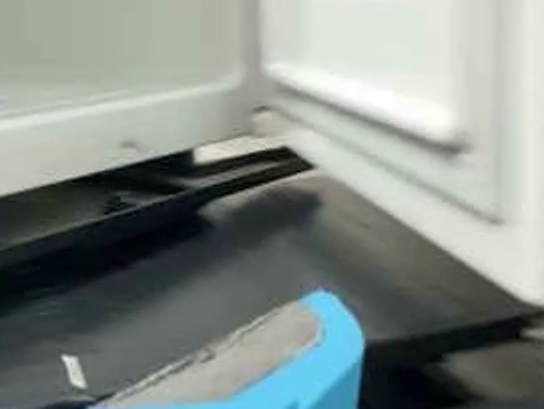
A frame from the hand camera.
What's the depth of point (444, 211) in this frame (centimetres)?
31.1
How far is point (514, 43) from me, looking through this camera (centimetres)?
25.6
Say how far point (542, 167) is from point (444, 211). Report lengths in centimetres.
6.7
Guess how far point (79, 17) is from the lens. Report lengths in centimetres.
61.0
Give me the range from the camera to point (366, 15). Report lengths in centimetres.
37.7
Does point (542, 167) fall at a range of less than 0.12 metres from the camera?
No.
